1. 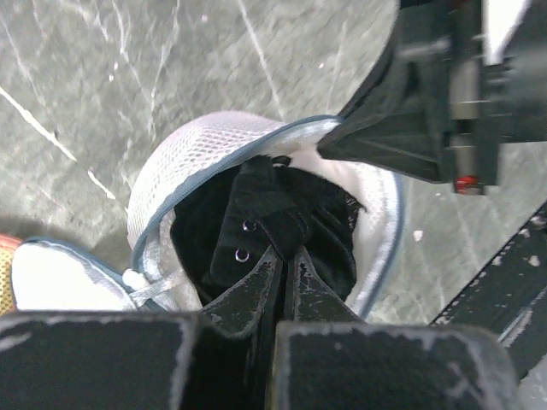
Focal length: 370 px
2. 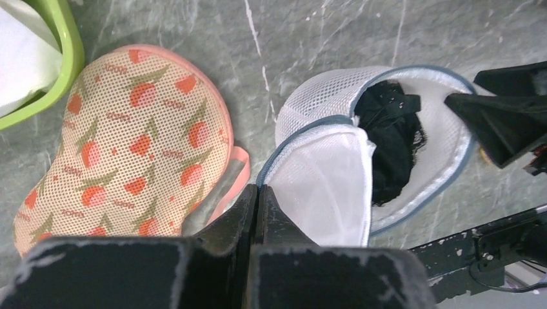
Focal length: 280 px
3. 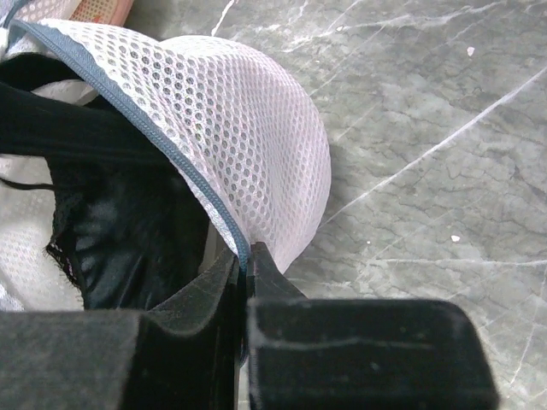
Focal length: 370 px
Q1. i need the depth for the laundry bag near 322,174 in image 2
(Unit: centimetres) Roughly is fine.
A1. Estimated at 18 cm.

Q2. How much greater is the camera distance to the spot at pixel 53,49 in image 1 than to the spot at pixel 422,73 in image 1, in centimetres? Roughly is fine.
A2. The gap is 19 cm.

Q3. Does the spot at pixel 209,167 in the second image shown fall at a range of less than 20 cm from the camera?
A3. no

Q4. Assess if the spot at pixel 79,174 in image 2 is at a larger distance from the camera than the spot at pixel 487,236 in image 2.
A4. no

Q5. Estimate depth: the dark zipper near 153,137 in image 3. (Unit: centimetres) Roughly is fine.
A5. Its depth is about 11 cm.

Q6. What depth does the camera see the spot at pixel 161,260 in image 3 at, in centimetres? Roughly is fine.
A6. I'd estimate 17 cm.

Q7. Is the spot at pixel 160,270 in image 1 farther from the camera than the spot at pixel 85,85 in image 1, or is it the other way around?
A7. Farther: the spot at pixel 85,85 in image 1

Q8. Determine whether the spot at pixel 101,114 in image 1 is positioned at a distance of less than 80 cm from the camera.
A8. yes

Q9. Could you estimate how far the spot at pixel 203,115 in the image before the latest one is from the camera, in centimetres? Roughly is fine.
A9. Roughly 31 cm.

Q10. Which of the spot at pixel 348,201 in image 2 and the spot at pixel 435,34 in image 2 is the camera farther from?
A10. Farther: the spot at pixel 435,34 in image 2

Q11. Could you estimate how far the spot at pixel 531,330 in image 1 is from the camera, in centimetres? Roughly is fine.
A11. The camera is 35 cm from the spot at pixel 531,330 in image 1.

